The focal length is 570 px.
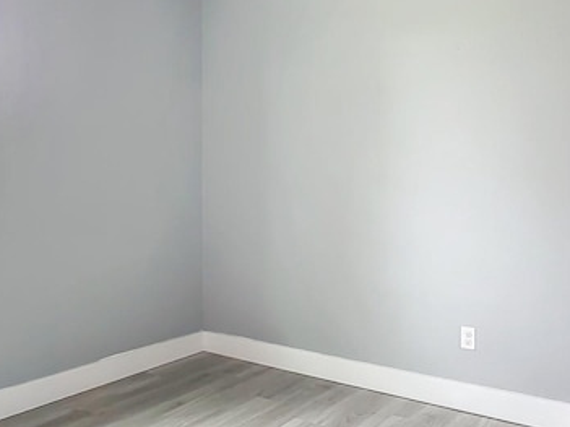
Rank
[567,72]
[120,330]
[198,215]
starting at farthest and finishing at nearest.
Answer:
[198,215]
[120,330]
[567,72]

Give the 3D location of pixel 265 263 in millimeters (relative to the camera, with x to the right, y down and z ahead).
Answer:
(-139, 320, 3665)

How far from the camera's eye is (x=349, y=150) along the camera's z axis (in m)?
3.32

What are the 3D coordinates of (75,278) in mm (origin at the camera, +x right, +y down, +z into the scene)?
(-1145, 355, 2985)

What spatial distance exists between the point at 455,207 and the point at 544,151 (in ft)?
1.56

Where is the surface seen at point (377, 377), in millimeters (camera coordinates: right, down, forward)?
(493, 902, 3268)

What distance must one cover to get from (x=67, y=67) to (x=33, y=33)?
0.83 feet

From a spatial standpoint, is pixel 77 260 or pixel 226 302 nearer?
pixel 77 260

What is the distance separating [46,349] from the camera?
284cm

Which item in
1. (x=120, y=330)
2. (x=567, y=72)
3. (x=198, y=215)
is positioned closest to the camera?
(x=567, y=72)

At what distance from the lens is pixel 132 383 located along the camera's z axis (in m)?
3.20

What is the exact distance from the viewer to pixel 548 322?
283 cm

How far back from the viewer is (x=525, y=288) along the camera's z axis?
2876mm

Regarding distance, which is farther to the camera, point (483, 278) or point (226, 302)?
point (226, 302)

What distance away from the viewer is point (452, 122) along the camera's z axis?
3023mm

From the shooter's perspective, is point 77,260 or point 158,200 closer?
point 77,260

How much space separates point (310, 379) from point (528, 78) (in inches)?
78.1

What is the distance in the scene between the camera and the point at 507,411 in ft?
9.58

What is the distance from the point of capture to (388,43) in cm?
318

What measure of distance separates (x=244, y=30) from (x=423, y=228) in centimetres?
170

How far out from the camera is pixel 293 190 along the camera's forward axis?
11.6 feet

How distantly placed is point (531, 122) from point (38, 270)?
2511mm

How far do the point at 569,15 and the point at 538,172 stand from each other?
2.36 feet
